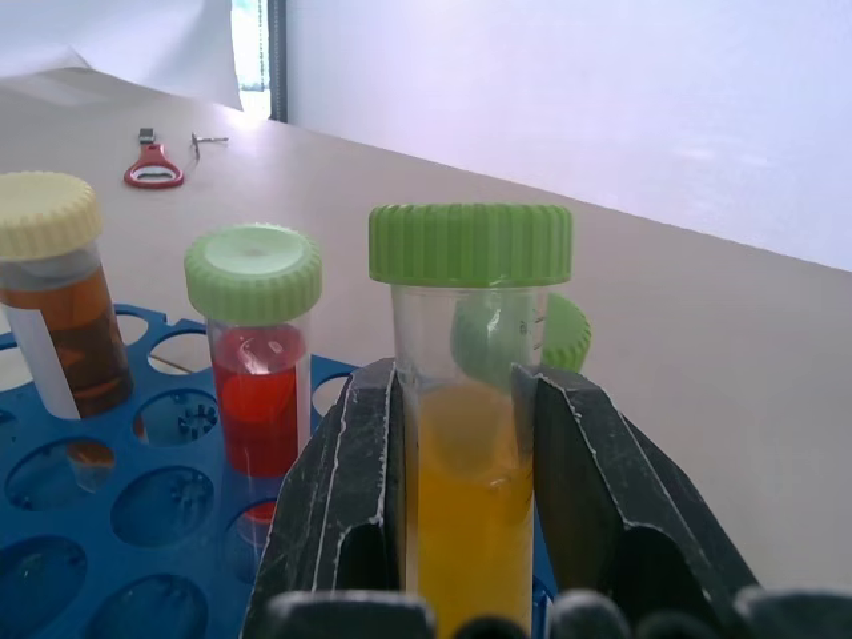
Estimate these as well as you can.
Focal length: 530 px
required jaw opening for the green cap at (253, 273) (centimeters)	3
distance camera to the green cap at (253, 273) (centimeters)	12
